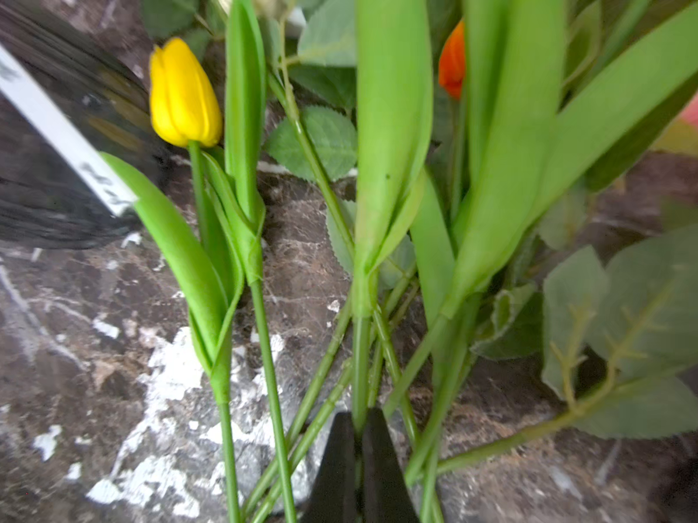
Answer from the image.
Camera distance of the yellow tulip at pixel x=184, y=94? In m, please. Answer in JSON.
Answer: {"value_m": 0.144}
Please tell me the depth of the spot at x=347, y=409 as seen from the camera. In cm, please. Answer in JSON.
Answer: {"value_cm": 15.1}
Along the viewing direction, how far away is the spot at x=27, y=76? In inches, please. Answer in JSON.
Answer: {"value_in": 3.2}
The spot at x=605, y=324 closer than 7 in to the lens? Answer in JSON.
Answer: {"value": true}
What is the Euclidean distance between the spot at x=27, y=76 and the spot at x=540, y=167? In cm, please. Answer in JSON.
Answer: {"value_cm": 15.0}
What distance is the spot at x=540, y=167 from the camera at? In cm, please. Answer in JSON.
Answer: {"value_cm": 8.7}
